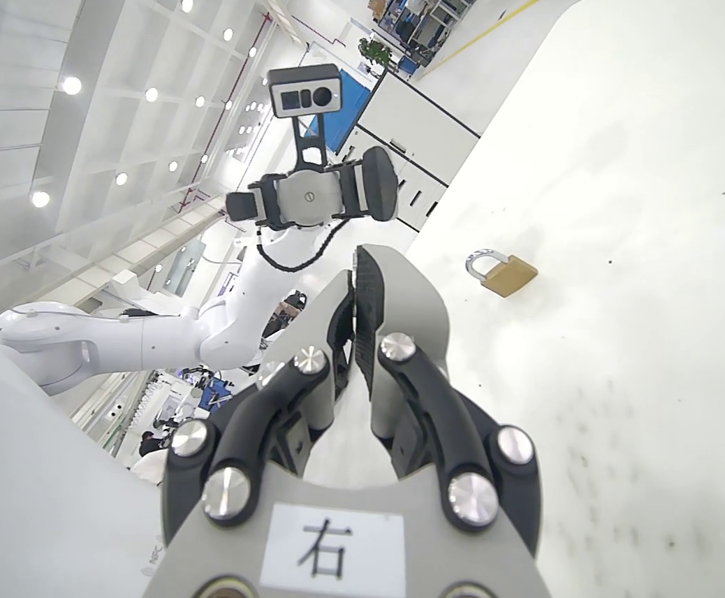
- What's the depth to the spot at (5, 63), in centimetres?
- Maybe 194.6 cm.
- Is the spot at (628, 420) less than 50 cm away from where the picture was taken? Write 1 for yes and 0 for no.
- 1
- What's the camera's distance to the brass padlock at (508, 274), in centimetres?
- The brass padlock at (508, 274) sits about 33.6 cm away.
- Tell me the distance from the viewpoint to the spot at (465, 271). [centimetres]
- It's 45.0 cm away.
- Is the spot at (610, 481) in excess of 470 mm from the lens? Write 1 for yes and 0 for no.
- 0
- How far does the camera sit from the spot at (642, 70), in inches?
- About 12.2 in.
